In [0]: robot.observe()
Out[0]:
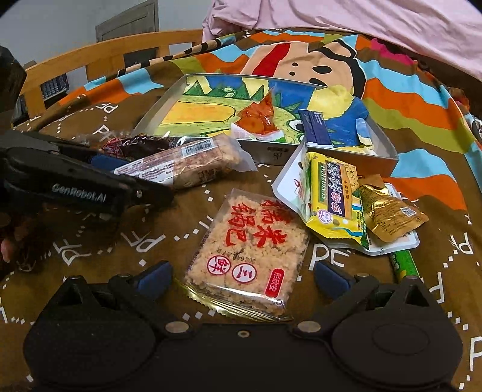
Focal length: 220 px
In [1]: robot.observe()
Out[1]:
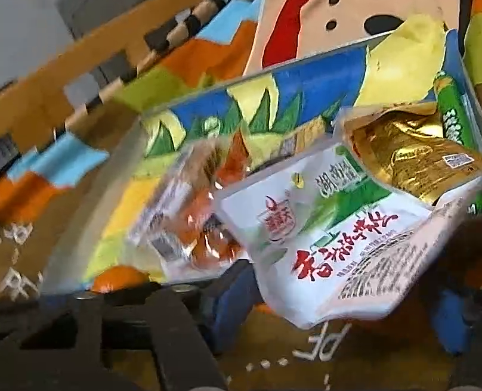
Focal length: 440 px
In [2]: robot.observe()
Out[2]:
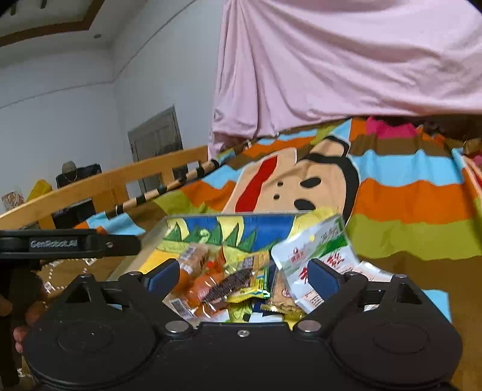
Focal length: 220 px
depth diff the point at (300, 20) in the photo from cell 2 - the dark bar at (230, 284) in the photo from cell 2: 30.8 cm.
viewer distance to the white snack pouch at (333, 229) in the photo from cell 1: 14.3 cm.
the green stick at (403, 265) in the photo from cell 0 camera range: 14.3 cm.
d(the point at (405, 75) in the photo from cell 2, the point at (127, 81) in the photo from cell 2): 231.2 cm.
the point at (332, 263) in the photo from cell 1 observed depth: 13.8 cm.
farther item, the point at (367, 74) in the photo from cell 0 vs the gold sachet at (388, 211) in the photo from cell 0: The point at (367, 74) in the photo from cell 0.
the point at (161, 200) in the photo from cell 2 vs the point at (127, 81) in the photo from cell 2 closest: The point at (161, 200) in the photo from cell 2.
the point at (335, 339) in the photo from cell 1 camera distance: 21.1 cm.
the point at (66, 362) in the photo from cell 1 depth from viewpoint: 6.8 cm.
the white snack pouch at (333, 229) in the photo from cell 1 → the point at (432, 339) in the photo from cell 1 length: 8.2 cm.
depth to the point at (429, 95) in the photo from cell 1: 32.6 cm.
